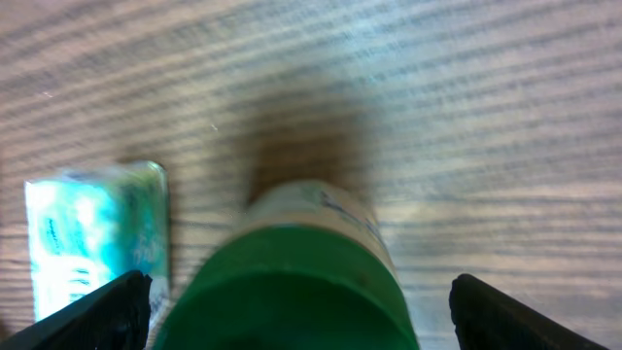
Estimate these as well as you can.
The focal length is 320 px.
1. What is the full left/right, up/down, forward/back move of the jaws toward the small teal packet at (92, 233)? Answer in cm. No need to be exact.
Left by 7 cm; up by 1 cm; forward by 1 cm
